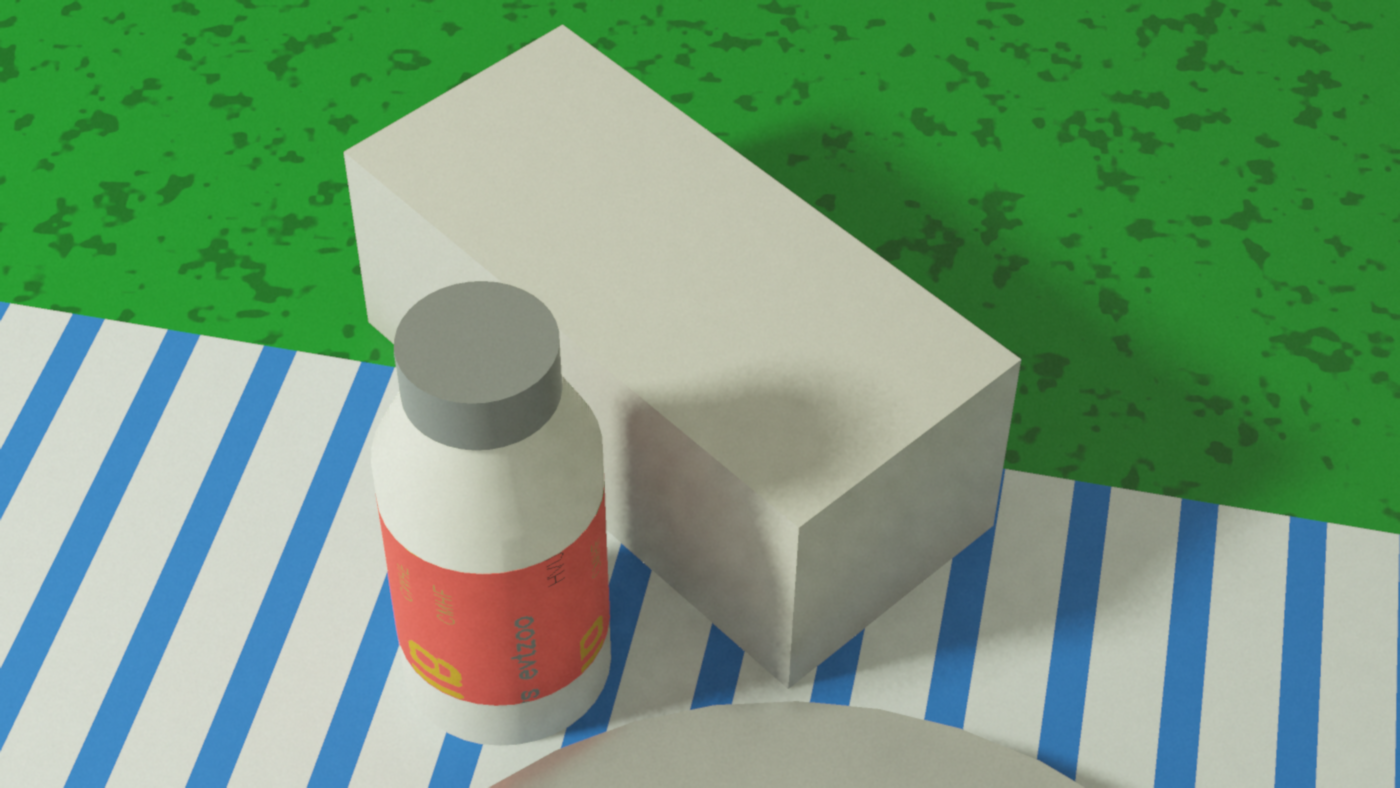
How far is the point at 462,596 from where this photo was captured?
443mm

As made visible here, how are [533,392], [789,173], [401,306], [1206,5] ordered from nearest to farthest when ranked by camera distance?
[533,392] < [401,306] < [789,173] < [1206,5]

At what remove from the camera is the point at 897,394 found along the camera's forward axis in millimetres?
472

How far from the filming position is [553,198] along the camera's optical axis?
50.8 centimetres

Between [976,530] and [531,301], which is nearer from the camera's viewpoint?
[531,301]

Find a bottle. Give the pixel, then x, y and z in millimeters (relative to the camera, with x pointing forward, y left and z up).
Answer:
(493, 518), at (427, 38, -23)

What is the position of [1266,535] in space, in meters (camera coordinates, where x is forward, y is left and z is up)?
(0.519, -0.126, -0.032)

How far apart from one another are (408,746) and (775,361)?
0.110 metres

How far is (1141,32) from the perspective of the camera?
633mm

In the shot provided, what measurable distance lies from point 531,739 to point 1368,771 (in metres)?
0.173

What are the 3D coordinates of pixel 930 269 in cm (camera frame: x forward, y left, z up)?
(57.3, -5.7, 3.1)

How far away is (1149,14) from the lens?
638mm

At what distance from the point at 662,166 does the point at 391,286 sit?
7.2cm

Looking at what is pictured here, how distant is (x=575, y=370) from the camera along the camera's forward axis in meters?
0.487

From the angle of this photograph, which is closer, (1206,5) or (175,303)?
(175,303)

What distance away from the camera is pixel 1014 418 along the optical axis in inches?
21.32

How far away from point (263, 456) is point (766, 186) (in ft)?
0.429

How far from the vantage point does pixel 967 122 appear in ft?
1.996
